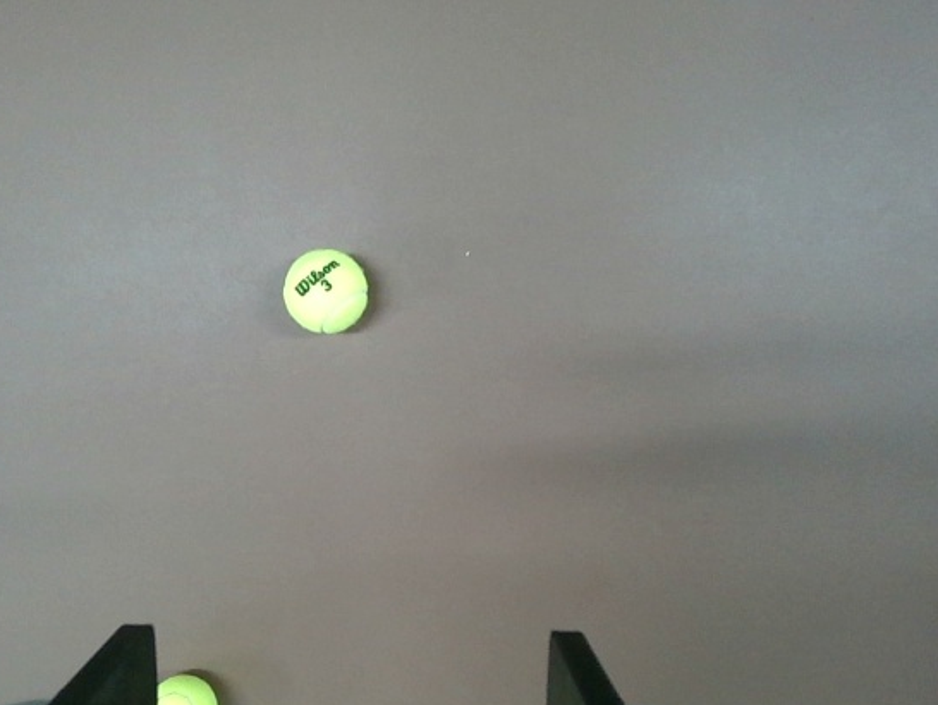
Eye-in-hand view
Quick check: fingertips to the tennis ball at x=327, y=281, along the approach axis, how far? 369 mm
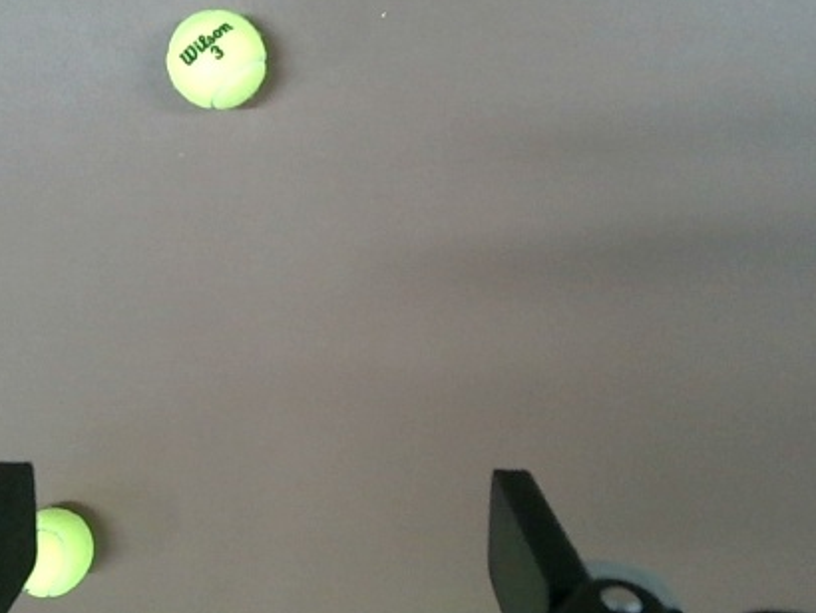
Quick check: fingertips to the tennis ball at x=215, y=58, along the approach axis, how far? 360 mm
